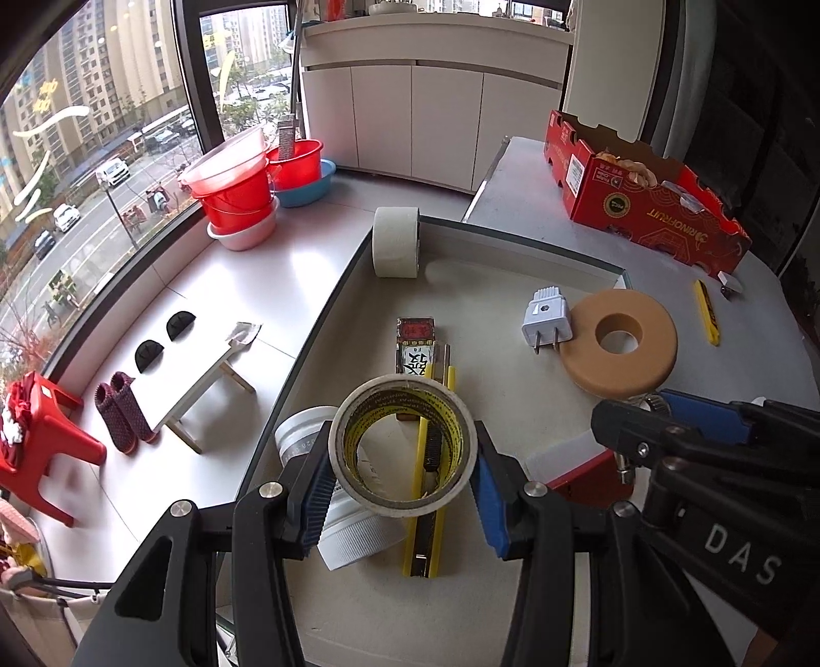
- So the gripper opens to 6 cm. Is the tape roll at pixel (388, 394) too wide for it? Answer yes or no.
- No.
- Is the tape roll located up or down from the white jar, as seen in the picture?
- Up.
